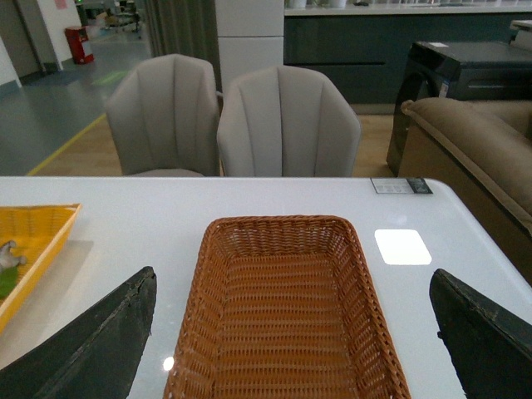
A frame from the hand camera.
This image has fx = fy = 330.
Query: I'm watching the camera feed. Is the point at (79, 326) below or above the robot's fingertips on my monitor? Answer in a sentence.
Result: The point at (79, 326) appears below the robot's fingertips in the photo.
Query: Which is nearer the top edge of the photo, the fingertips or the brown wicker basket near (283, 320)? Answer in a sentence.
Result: The fingertips are closer to the top edge than the brown wicker basket near (283, 320).
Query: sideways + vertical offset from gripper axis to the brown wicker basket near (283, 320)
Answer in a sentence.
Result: To line the gripper up with the brown wicker basket near (283, 320) in its own frame, it should move 0.6 inches right and 12.1 inches down.
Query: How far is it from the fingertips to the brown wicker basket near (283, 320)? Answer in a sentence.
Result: Measured from the fingertips, the brown wicker basket near (283, 320) is 15.4 inches away.
